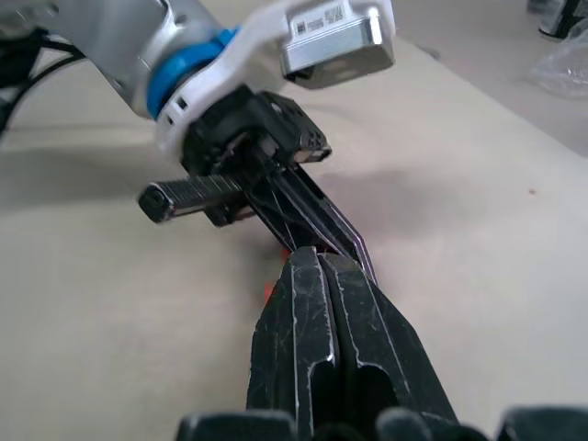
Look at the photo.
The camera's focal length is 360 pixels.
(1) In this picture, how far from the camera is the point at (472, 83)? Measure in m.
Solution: 0.327 m.
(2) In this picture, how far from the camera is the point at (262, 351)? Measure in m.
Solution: 0.062 m.
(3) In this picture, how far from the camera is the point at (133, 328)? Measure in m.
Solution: 0.163 m.
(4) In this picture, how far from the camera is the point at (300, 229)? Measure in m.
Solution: 0.161 m.
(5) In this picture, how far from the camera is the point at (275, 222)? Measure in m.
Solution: 0.165 m.
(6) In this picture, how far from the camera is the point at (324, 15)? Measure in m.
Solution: 0.129 m.
